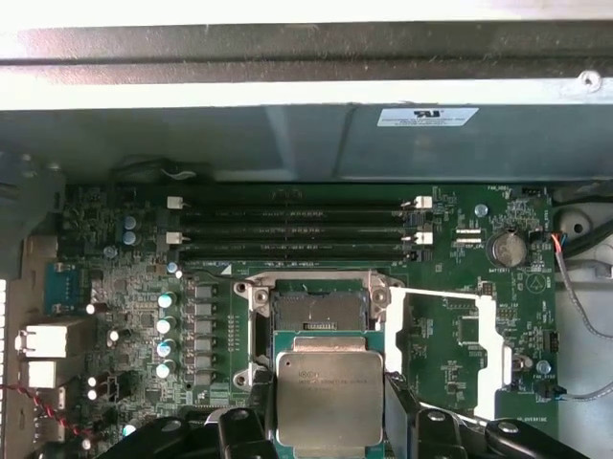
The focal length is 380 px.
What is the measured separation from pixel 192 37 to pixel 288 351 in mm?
110

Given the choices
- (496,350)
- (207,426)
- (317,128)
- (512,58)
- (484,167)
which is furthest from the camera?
(484,167)

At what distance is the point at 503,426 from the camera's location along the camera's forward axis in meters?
0.100

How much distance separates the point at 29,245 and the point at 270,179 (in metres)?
0.140

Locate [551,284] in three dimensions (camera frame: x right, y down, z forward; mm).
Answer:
(149, 31, 228)

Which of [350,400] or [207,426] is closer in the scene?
[207,426]

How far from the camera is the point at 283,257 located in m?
0.229

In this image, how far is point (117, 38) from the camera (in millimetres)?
84

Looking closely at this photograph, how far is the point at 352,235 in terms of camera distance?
0.229 m

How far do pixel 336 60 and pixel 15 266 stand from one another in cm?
20.7

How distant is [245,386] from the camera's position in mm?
226

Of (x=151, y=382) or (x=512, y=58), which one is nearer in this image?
(x=512, y=58)

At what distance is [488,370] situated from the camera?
0.178 metres

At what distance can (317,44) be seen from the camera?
83 mm

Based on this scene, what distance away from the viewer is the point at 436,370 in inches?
8.91

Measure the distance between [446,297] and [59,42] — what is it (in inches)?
8.55

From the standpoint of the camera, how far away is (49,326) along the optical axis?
20.3 centimetres

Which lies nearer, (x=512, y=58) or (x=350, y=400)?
(x=512, y=58)

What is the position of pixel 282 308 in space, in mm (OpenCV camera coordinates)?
(-15, 45, 227)

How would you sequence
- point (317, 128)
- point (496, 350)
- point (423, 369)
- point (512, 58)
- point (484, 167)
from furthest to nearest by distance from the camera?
point (423, 369) → point (484, 167) → point (496, 350) → point (317, 128) → point (512, 58)

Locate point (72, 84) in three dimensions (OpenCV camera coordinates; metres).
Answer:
(-0.053, -0.034, 0.085)

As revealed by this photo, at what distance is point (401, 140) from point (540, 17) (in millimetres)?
69

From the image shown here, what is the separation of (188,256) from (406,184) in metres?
0.140
